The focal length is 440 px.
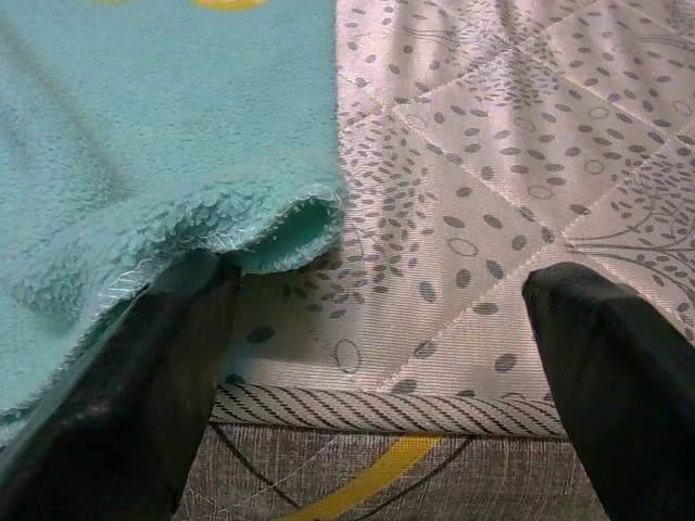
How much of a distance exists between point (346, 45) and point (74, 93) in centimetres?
13.6

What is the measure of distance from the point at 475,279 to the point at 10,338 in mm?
147

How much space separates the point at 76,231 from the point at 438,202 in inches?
5.15

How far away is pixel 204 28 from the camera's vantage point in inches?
9.04

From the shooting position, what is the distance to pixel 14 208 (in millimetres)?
144

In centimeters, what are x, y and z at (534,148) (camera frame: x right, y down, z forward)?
(8.8, -5.1, 20.8)

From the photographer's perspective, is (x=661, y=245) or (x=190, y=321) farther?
(x=661, y=245)

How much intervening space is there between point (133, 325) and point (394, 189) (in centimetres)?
13.5

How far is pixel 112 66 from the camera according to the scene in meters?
0.203

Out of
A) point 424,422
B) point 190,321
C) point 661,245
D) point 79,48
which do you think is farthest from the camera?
point 79,48

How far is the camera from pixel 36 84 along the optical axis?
18.9cm

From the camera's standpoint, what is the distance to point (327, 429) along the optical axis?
12.9cm

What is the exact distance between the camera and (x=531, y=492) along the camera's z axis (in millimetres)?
142

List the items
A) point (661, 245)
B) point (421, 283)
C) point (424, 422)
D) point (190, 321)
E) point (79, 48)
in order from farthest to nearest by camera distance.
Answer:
point (79, 48) → point (661, 245) → point (421, 283) → point (424, 422) → point (190, 321)

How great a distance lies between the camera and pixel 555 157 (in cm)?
20.6

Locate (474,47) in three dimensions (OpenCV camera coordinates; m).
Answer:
(0.072, -0.120, 0.253)

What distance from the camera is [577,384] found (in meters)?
0.080

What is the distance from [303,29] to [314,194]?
18.7cm

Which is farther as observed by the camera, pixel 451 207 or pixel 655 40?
pixel 655 40

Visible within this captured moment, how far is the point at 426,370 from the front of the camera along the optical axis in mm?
141

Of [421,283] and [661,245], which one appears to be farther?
[661,245]

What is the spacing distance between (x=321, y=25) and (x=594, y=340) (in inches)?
9.00

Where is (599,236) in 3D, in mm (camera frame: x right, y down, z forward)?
(104, -8, 181)
